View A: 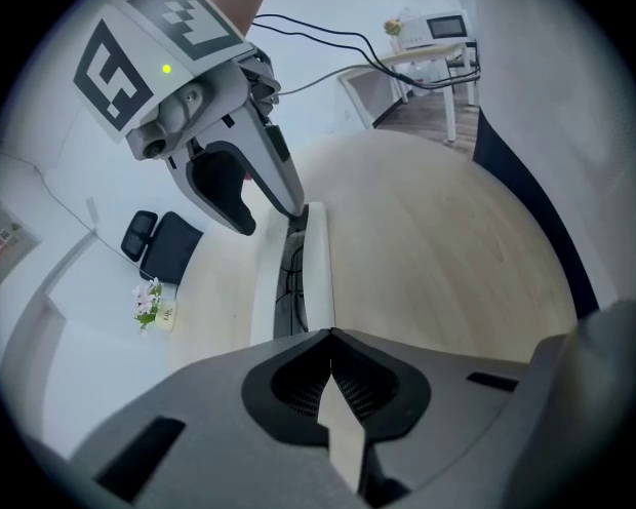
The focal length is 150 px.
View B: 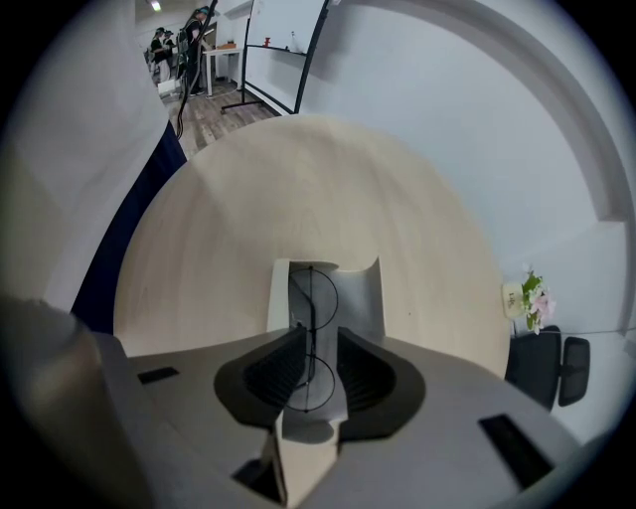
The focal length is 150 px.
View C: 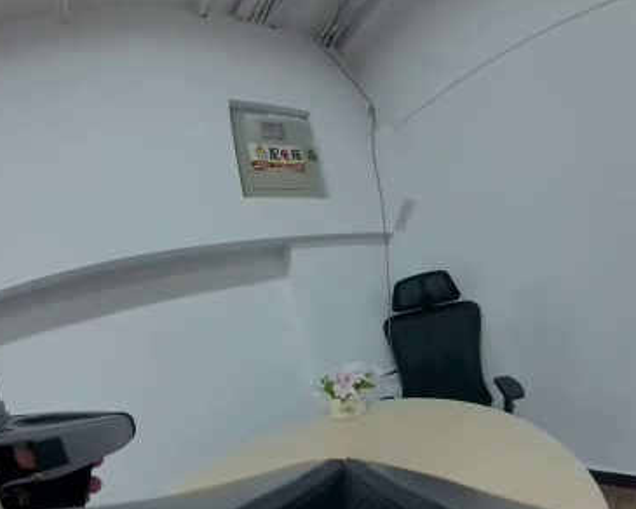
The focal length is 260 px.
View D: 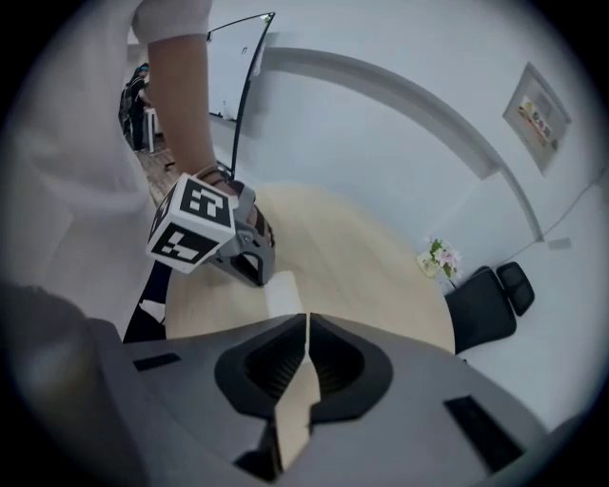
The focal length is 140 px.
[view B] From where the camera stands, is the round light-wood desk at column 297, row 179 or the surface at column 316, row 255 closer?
the surface at column 316, row 255
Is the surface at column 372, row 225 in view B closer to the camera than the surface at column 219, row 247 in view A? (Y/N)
Y
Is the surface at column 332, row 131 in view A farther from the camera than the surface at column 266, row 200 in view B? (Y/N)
Y
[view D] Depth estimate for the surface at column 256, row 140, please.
113.4 cm
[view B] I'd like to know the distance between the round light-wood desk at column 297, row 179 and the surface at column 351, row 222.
9.3 cm
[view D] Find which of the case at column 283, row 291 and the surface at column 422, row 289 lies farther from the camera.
the surface at column 422, row 289
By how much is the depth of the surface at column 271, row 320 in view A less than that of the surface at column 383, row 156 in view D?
65.3 cm
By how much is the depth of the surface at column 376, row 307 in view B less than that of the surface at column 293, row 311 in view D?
8.6 cm
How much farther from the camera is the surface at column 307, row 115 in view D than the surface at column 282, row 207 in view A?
72.2 cm
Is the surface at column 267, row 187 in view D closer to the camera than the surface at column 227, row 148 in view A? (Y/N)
N
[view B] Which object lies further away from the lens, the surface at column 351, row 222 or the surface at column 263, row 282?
the surface at column 351, row 222
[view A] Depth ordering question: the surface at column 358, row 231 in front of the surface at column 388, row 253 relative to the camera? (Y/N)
N
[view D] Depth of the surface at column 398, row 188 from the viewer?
84.0 cm
